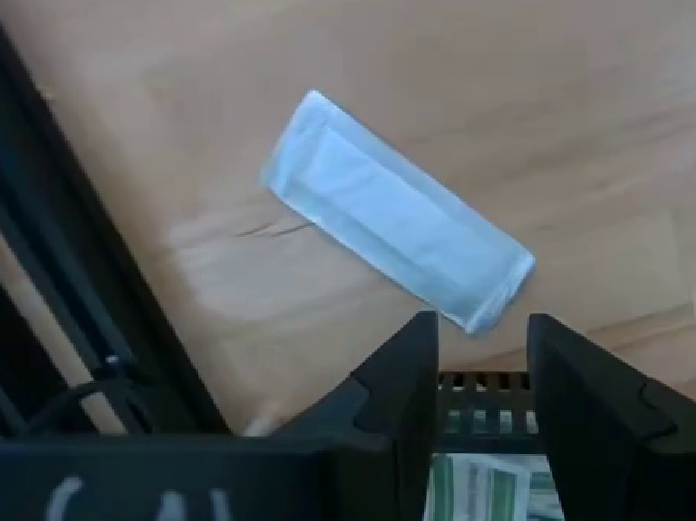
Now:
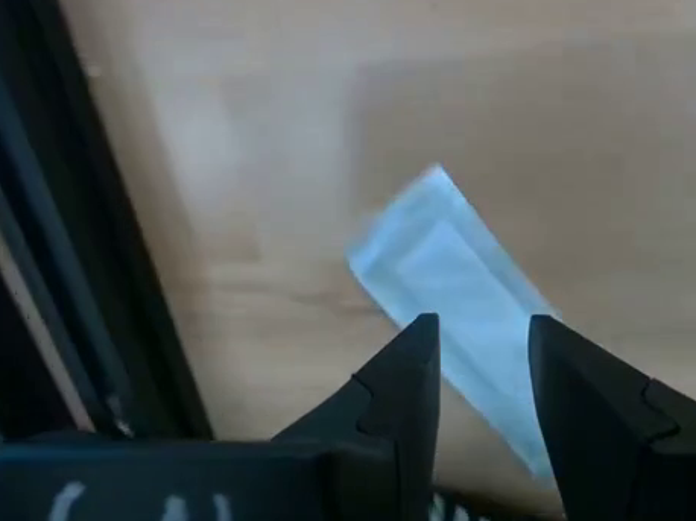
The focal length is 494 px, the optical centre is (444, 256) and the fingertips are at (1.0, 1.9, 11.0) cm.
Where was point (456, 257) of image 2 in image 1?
[349, 157]
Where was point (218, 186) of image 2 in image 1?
[143, 139]
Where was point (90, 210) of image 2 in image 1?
[65, 198]
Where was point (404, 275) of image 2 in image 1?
[314, 184]
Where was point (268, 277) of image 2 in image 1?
[215, 224]
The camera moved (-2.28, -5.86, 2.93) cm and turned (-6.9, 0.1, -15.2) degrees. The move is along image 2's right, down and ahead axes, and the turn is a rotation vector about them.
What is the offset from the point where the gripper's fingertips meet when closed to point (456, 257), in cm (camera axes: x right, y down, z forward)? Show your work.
In image 1: (349, 157)
Lens distortion: small
With the camera's turn undone = (349, 157) rotated by (6.9, -0.1, 15.2) degrees = (383, 71)
Shift in y = 71 − 257 = -186 px
Pixels from centre = 71 − 256 = -185 px
Depth = (focal length × move down − pixels from centre × move ahead) ÷ shift = (494 × (-5.86) − (-185) × 2.93) ÷ (-186) = (-2894.84 − (-542.05)) ÷ (-186) = -2352.79 ÷ (-186) = 12.6 cm
Right of the camera = (x − centre x) × depth ÷ focal length = (456 − 444) × 12.6 ÷ 494 = 0.3 cm
Down from the camera = (y − centre y) × depth ÷ focal length = (257 − 256) × 12.6 ÷ 494 = 0.0 cm
Offset = (right, down, depth) − fingertips = (0.3, 0.0, 12.6) − (1.0, 1.9, 11.0) = (-0.7, -1.9, 1.6) cm
If I closed now, would that point be between the fingertips? no
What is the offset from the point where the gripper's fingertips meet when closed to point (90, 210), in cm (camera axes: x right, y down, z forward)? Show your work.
In image 1: (65, 198)
Lens distortion: small
With the camera's turn undone = (65, 198) rotated by (6.9, -0.1, 15.2) degrees = (88, 35)
Shift in y = 35 − 210 = -175 px
Pixels from centre = 35 − 256 = -221 px
Depth = (focal length × move down − pixels from centre × move ahead) ÷ shift = (494 × (-5.86) − (-221) × 2.93) ÷ (-175) = (-2894.84 − (-647.53)) ÷ (-175) = -2247.31 ÷ (-175) = 12.8 cm
Right of the camera = (x − centre x) × depth ÷ focal length = (90 − 444) × 12.8 ÷ 494 = -9.2 cm
Down from the camera = (y − centre y) × depth ÷ focal length = (210 − 256) × 12.8 ÷ 494 = -1.2 cm
Offset = (right, down, depth) − fingertips = (-9.2, -1.2, 12.8) − (1.0, 1.9, 11.0) = (-10.2, -3.1, 1.8) cm
If I closed now, would that point be between the fingertips? no
